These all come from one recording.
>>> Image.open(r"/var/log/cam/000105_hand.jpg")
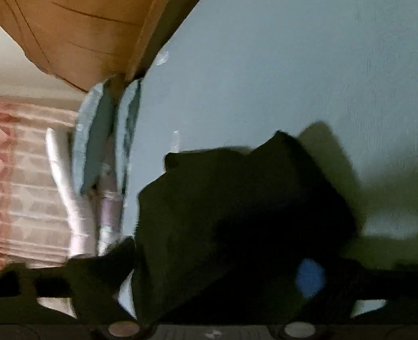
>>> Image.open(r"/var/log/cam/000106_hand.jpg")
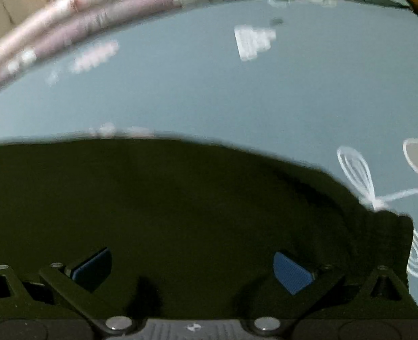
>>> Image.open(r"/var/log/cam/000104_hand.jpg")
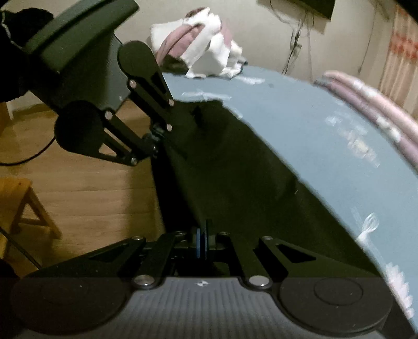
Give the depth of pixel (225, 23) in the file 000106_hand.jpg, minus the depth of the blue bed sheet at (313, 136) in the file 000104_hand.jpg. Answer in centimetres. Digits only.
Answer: 6.7
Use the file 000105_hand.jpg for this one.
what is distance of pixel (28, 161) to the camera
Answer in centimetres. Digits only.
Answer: 219.7
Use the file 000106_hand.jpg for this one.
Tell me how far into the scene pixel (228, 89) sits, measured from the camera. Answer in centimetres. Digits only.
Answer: 29.0
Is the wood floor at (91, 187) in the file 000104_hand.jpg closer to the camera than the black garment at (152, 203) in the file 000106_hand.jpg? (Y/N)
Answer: N
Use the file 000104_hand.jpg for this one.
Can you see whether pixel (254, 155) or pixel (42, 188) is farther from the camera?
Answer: pixel (42, 188)
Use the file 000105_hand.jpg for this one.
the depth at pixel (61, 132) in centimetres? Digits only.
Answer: 99.2
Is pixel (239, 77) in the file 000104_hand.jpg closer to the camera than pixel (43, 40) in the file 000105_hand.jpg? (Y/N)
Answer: Y
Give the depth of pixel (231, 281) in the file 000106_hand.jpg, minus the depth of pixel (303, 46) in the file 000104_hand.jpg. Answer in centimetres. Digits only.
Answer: -113.9
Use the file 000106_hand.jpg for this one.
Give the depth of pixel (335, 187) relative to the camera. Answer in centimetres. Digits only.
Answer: 15.3
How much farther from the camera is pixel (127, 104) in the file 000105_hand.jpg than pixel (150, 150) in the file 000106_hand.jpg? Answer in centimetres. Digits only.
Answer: 78.3
